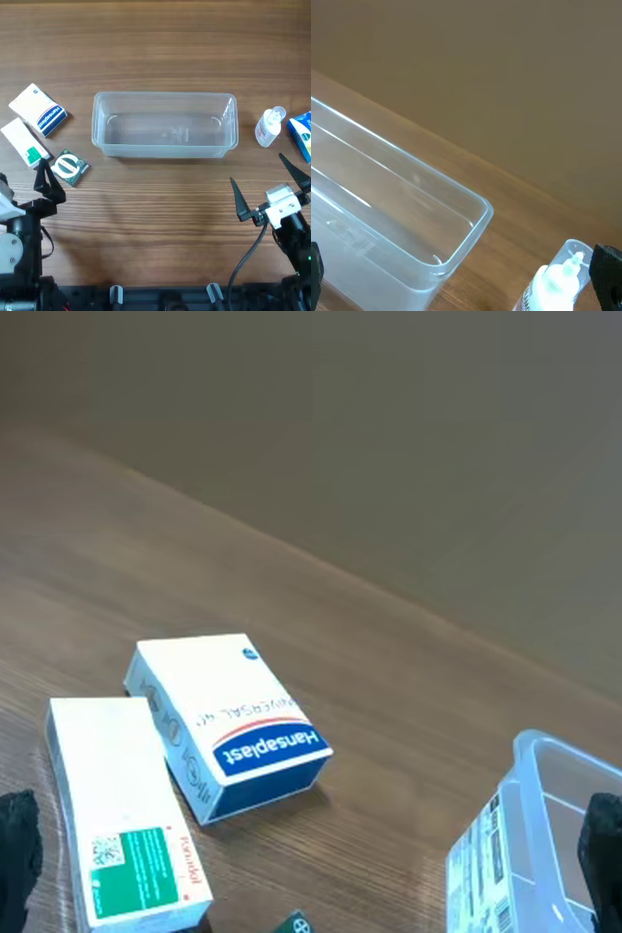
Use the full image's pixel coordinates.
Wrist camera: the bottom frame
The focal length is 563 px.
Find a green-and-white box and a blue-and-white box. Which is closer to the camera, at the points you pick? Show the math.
Green-and-white box: pixel (126, 830), depth ≈ 24.2 cm
Blue-and-white box: pixel (230, 726), depth ≈ 29.9 cm
Compare the depths: 24.2 < 29.9
Answer: green-and-white box
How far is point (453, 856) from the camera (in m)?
0.322
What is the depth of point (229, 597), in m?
0.493
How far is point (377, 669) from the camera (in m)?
0.493
